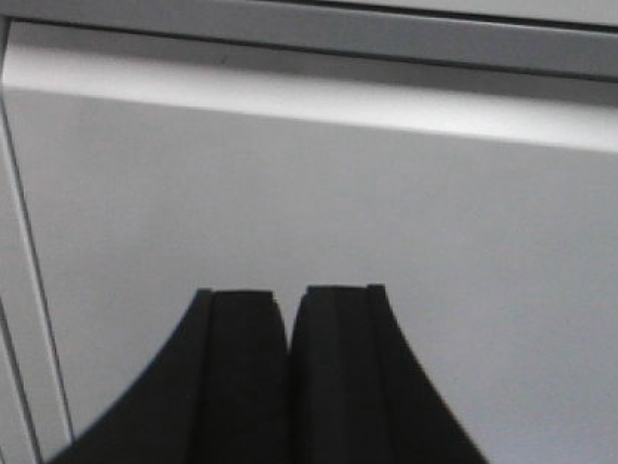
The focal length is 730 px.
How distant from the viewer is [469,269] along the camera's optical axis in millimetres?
303

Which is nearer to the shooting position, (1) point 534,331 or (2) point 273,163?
(2) point 273,163

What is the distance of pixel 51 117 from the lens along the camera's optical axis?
0.901 feet

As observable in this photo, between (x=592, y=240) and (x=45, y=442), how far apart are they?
1.036 ft

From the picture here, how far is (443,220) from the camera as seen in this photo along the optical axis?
0.942 feet

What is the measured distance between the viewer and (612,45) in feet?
0.772

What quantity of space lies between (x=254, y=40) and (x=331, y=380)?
0.588 ft

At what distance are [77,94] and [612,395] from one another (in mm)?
266

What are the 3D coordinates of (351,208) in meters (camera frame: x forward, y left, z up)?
(0.288, -0.017, 0.009)

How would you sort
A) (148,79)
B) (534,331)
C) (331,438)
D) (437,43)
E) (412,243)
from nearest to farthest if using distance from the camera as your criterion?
(331,438), (437,43), (148,79), (412,243), (534,331)

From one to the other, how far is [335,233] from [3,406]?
224 millimetres

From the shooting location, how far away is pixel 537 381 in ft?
1.131

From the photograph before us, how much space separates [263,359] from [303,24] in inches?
6.56

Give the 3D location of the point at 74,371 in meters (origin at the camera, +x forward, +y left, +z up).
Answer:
(0.379, 0.119, -0.070)

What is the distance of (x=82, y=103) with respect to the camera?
268 millimetres

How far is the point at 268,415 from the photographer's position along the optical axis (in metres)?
0.088

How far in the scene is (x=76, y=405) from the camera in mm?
399

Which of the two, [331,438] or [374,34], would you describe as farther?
[374,34]

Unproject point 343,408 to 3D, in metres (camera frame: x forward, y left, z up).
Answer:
(0.087, -0.004, -0.020)

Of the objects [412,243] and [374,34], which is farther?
[412,243]

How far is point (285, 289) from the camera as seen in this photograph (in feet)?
1.063

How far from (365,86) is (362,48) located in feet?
0.064

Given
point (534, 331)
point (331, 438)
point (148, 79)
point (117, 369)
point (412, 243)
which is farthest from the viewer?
point (117, 369)
